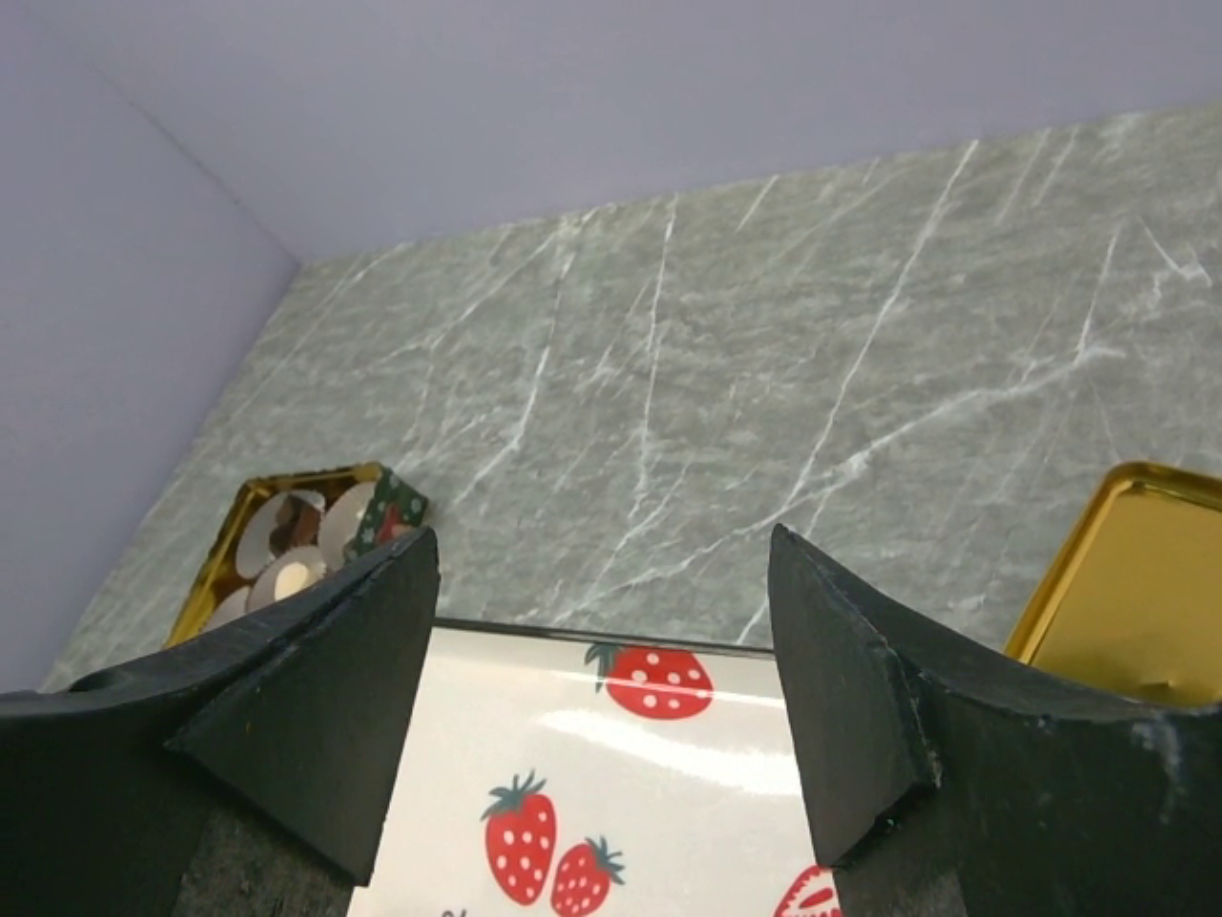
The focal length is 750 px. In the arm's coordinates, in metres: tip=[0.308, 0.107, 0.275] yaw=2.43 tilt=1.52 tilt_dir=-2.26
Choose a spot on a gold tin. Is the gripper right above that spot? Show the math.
Gold tin: at (1121, 619)
Where the gripper would land: (887, 809)
Offset right in the image ≈ 0.117 m
Offset up in the image ≈ 0.067 m
Image right, in the arm's axes = (cos(yaw), sin(yaw)) = (cos(2.43), sin(2.43)) = (-0.757, 0.653)
Image up, in the arm's axes = (-sin(yaw), cos(yaw)) = (-0.653, -0.757)
Move = offset right × image right + offset up × image up = 0.117 × (-0.757, 0.653) + 0.067 × (-0.653, -0.757) = (-0.132, 0.026) m
New position = tip + move = (0.308, 0.107) + (-0.132, 0.026) = (0.176, 0.133) m
Distance to move = √((-0.132)² + 0.026²) = 0.135 m
Lined up (within 0.02 m)? 0.135 ≥ 0.02, so no
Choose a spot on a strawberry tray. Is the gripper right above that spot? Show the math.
Strawberry tray: at (587, 774)
Where the gripper would land: (887, 809)
Offset right in the image ≈ -0.154 m
Offset up in the image ≈ 0.032 m
Image right, in the arm's axes = (cos(yaw), sin(yaw)) = (cos(2.43), sin(2.43)) = (-0.757, 0.653)
Image up, in the arm's axes = (-sin(yaw), cos(yaw)) = (-0.653, -0.757)
Move = offset right × image right + offset up × image up = -0.154 × (-0.757, 0.653) + 0.032 × (-0.653, -0.757) = (0.096, -0.125) m
New position = tip + move = (0.308, 0.107) + (0.096, -0.125) = (0.404, -0.018) m
Distance to move = √(0.096² + (-0.125)²) = 0.158 m
Lined up (within 0.02 m)? 0.158 ≥ 0.02, so no
